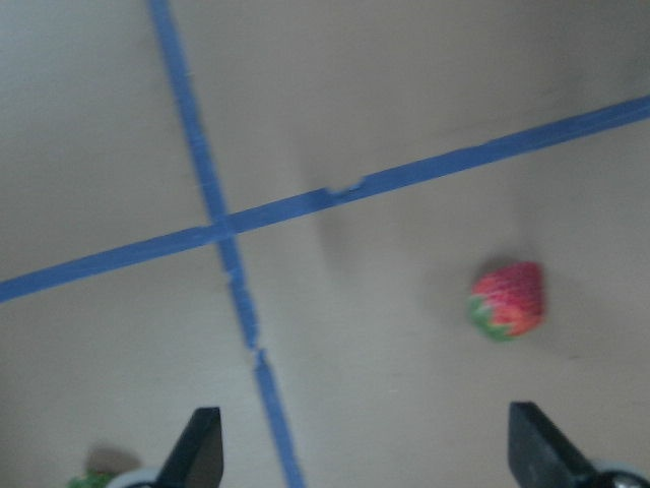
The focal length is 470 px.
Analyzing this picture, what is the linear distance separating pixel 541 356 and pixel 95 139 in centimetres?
23.8

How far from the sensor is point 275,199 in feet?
0.735

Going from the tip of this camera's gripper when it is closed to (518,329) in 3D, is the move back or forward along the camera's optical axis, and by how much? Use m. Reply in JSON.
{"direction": "forward", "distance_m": 0.040}

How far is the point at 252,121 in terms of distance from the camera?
0.218m

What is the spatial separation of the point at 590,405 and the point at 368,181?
0.156m

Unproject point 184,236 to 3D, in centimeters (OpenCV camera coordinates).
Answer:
(-6.9, -0.5, 22.9)

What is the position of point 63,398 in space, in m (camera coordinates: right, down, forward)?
(-0.136, 0.079, 0.243)

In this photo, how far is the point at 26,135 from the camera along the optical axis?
0.225m

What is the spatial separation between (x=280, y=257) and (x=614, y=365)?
0.171 m

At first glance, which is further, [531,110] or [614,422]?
[614,422]

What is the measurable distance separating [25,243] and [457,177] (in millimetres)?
212

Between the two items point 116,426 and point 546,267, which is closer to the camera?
point 546,267

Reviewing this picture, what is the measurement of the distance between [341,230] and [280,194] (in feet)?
0.110

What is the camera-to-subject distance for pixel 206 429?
5.11 inches

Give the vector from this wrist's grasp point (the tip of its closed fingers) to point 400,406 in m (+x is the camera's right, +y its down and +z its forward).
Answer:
(0.025, 0.023, 0.077)

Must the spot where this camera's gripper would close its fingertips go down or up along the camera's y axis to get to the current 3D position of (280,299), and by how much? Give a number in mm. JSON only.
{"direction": "up", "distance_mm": 31}

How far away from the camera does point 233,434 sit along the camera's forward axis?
24.2 centimetres

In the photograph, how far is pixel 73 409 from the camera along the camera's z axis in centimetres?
24.4

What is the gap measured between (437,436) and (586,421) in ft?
0.242

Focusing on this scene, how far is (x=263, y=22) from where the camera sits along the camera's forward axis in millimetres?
211

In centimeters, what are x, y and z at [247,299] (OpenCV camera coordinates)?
(-3.9, 2.6, 23.2)

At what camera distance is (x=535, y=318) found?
201mm

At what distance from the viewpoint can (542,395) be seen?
23.3cm

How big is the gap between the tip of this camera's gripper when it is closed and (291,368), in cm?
8.2
